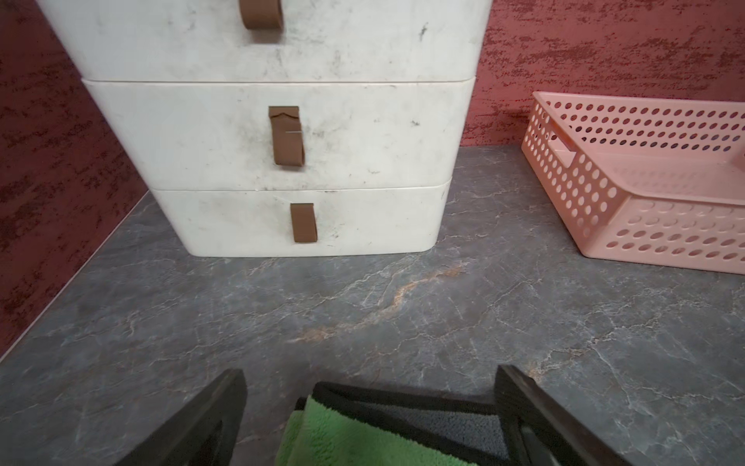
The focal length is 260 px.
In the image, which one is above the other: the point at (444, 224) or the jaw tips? The point at (444, 224)
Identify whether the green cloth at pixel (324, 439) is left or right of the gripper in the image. Left
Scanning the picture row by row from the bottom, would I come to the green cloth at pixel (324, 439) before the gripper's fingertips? Yes
